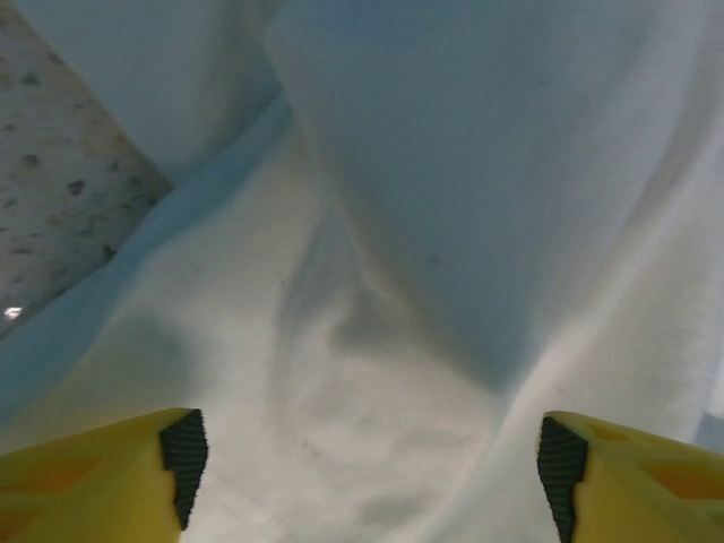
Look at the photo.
> Which lies at a shorter distance from the camera: the point at <396, 167> or the point at <630, 155>?
[A] the point at <396, 167> [B] the point at <630, 155>
A
> How far into the scene is the point at <380, 137>, counting from the camera?
[A] 10.5 centimetres [B] 20.8 centimetres [C] 41.1 centimetres
A
> Need depth of the point at <120, 299> from the camera.
[A] 44.0 centimetres [B] 20.8 centimetres [C] 9.8 centimetres
C
> In this picture, how far from the camera is the point at <384, 84>?
[A] 6.0 centimetres [B] 10.2 centimetres
B
> How far does the point at <348, 376> lie from the point of view of this shot?
[A] 26.5 centimetres [B] 12.9 centimetres [C] 54.8 centimetres [D] 6.2 centimetres
B
